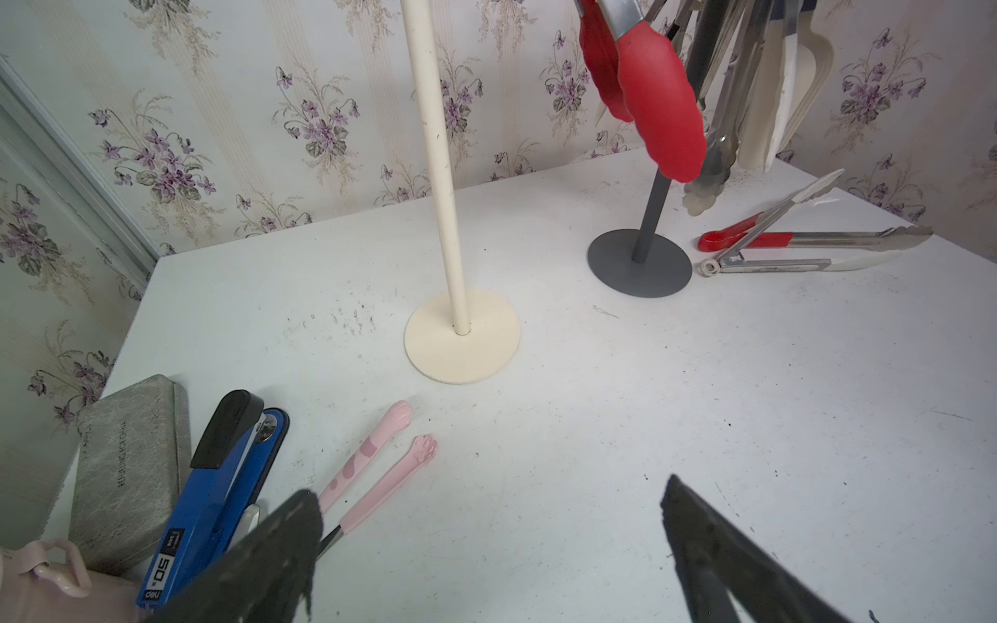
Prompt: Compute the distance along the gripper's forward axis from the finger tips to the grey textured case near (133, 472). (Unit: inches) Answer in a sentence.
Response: The forward offset of the grey textured case near (133, 472) from the gripper's fingertips along the tool axis is 5.5 inches.

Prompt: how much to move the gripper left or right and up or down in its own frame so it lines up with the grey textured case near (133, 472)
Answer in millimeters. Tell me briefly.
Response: It's 302 millimeters left and 161 millimeters down.

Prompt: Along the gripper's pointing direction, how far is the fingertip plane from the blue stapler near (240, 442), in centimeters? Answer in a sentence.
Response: The approach-axis offset between the TCP and the blue stapler near (240, 442) is 15.7 centimeters.

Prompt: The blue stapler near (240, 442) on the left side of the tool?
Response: Yes

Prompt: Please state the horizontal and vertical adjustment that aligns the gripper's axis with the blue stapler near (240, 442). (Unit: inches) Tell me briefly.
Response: Go 8.5 inches left and 5.7 inches down.

